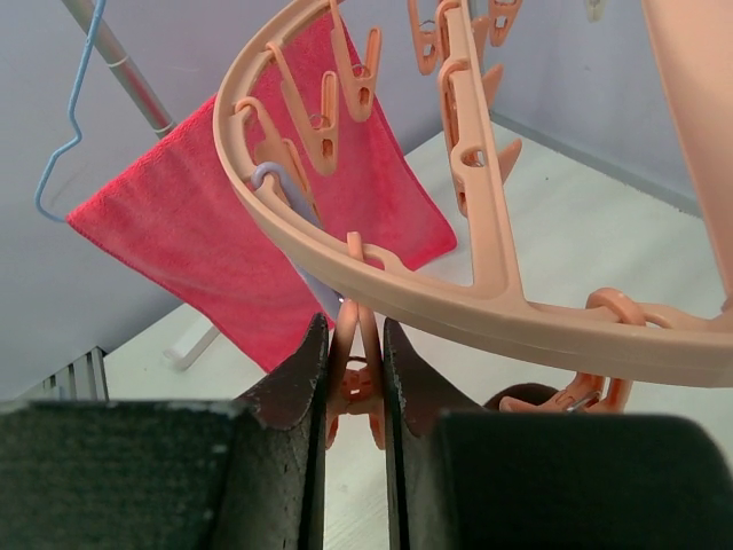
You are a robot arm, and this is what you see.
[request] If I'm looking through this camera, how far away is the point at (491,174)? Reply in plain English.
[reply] In camera coordinates, the point at (491,174) has a depth of 13 centimetres.
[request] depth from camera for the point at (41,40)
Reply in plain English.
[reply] From where the picture was taken, the point at (41,40) is about 45 centimetres away.
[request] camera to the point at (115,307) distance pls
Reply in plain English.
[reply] The z-distance from the camera to the point at (115,307) is 66 centimetres.
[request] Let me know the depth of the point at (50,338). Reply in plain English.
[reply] In camera coordinates, the point at (50,338) has a depth of 64 centimetres.
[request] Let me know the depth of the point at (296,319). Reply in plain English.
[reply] From where the picture was taken, the point at (296,319) is about 54 centimetres away.
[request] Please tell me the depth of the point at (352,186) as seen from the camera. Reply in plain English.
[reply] The distance from the camera to the point at (352,186) is 47 centimetres.
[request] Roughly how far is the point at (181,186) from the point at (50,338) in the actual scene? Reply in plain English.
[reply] Between the point at (181,186) and the point at (50,338), the distance is 42 centimetres.
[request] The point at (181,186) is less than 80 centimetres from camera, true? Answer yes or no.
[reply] Yes.
